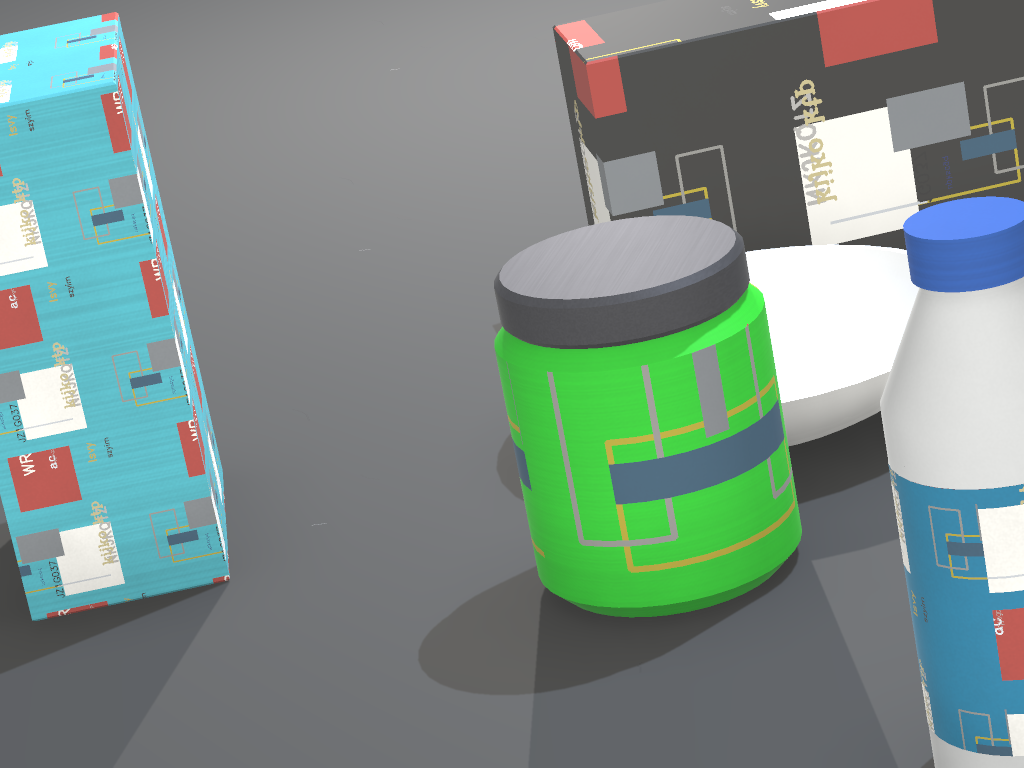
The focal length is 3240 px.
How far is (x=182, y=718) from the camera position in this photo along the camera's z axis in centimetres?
92.4

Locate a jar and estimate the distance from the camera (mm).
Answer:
[645, 415], 903 mm

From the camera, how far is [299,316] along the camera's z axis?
49.25 inches

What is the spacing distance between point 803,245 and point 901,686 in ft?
1.043

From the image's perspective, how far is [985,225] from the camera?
754mm

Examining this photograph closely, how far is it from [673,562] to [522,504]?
0.120 meters

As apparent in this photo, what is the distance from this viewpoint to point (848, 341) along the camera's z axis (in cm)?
109.5

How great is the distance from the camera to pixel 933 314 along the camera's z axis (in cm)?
76.0

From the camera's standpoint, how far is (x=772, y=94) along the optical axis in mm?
1132

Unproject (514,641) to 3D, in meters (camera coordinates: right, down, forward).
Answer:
(0.001, 0.074, 0.933)

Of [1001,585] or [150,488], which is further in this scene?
[150,488]

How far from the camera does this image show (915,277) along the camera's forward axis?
76.1 centimetres

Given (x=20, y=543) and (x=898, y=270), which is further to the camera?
(x=898, y=270)

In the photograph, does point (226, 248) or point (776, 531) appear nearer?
point (776, 531)

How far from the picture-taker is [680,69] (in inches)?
44.23

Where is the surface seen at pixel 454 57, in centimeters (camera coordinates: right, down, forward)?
(-2.8, -16.0, 159.0)

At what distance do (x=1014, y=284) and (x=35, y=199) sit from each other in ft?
1.104

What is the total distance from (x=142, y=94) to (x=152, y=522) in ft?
2.174
